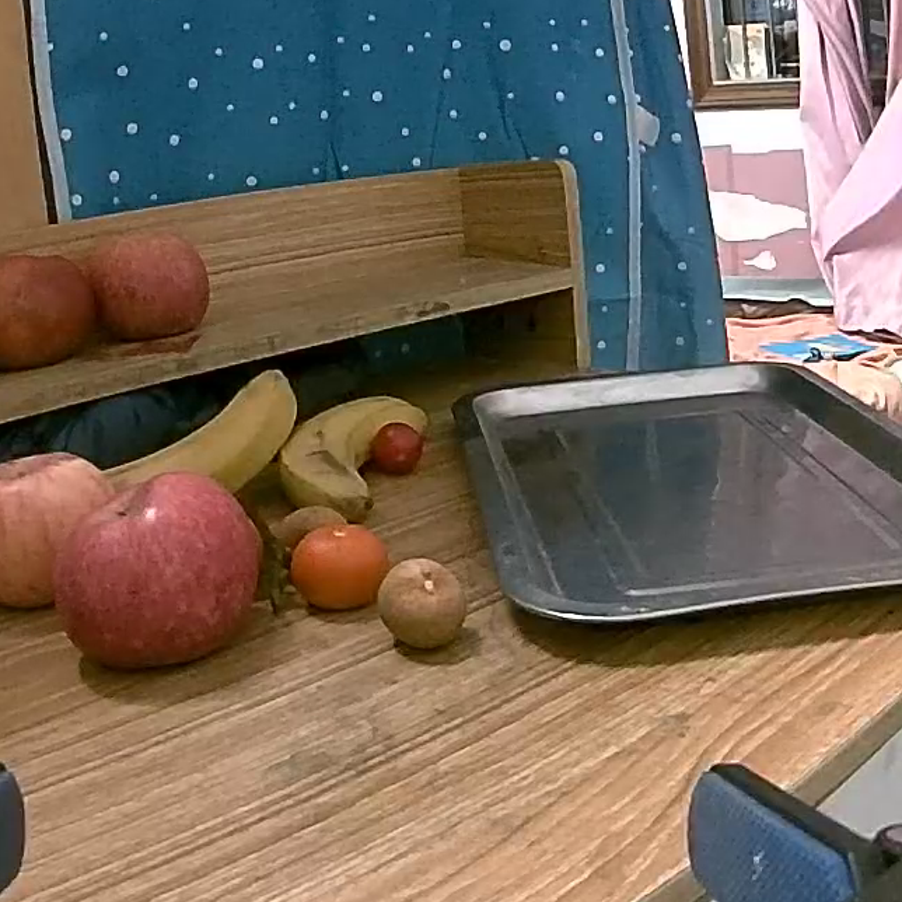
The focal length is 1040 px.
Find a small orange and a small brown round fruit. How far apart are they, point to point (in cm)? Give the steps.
Small orange: pixel (336, 563), depth: about 35.2 cm
Small brown round fruit: pixel (418, 600), depth: about 31.6 cm
Difference across the image: about 2.7 cm
Depth difference = 35.2 - 31.6 = 3.6 cm
Straight-line distance = sqrt(difference across the image^2 + depth difference^2) = sqrt(2.7^2 + 3.6^2) = 4.5 cm
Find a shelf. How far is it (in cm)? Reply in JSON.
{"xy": [345, 315], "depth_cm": 55.9}
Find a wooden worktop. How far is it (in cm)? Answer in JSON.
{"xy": [345, 811], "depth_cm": 24.7}
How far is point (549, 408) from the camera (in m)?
0.561
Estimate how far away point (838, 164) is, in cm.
228.4
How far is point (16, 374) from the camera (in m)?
0.501
